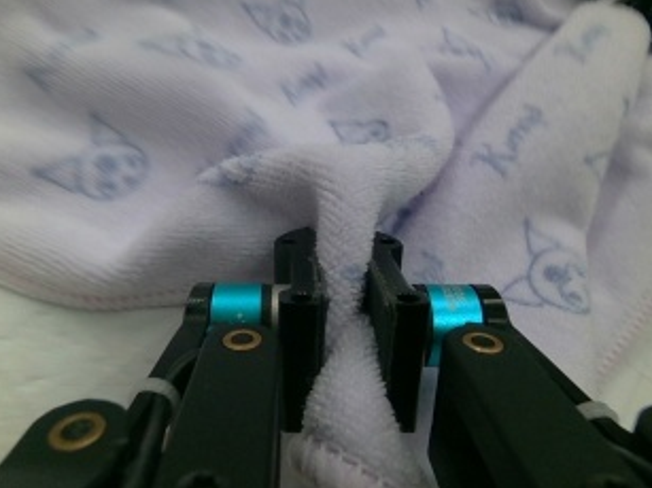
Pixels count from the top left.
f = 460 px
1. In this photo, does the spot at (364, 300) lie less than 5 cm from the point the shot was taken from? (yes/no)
no
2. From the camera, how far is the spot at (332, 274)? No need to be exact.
approximately 9 cm
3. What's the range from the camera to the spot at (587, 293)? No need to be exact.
approximately 13 cm
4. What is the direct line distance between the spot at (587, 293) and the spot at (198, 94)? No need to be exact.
approximately 12 cm
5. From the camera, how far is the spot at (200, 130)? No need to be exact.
approximately 13 cm
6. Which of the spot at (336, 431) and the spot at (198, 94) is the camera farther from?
the spot at (198, 94)
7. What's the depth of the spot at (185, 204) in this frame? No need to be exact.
approximately 10 cm
